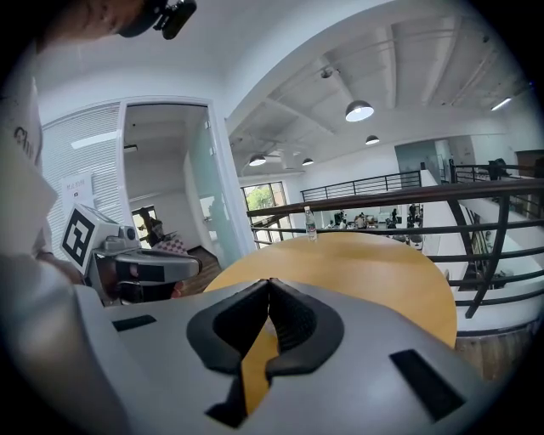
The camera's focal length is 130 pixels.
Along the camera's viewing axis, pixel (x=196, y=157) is 166.5 centimeters out.
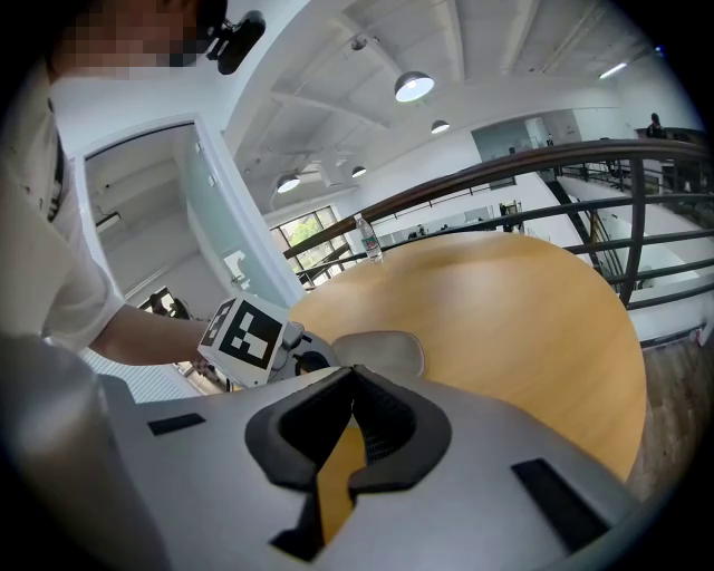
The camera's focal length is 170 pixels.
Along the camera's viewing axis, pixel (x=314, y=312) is 59.6 centimeters out.
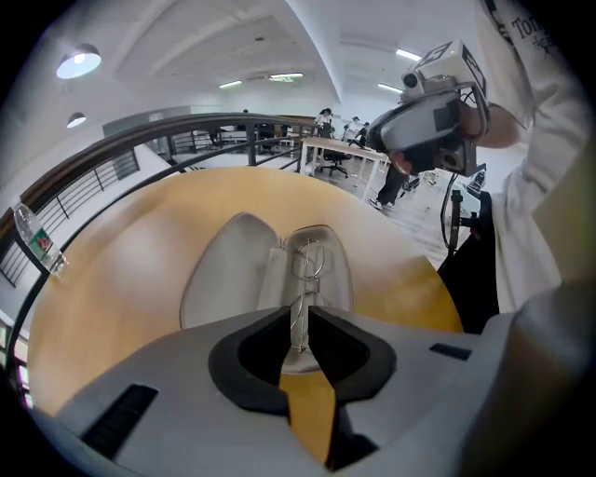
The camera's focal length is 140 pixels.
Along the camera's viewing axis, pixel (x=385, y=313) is 15.3 centimeters out.
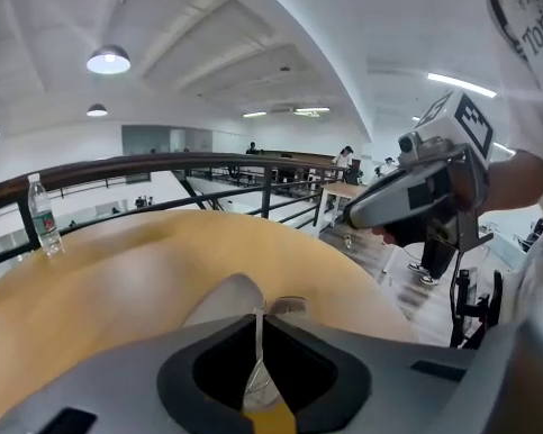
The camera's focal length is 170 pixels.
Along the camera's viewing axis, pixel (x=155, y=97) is 386.4 centimeters out.
